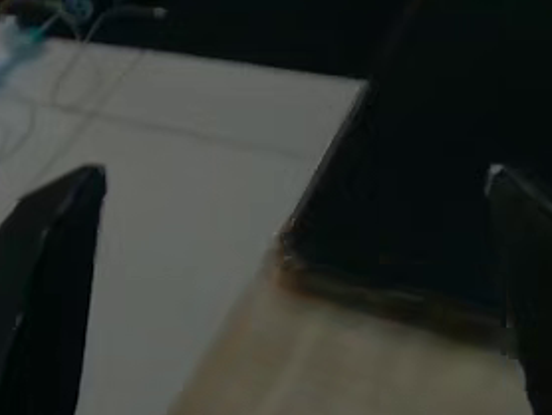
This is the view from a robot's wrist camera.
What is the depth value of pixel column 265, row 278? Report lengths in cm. 19.8 cm.
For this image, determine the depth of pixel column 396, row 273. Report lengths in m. 0.192 m.
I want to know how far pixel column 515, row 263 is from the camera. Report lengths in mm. 105 mm.
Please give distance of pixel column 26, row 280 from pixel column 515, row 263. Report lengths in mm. 60 mm.
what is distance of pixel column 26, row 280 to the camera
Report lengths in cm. 8.1 cm.
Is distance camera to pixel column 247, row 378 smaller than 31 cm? Yep.
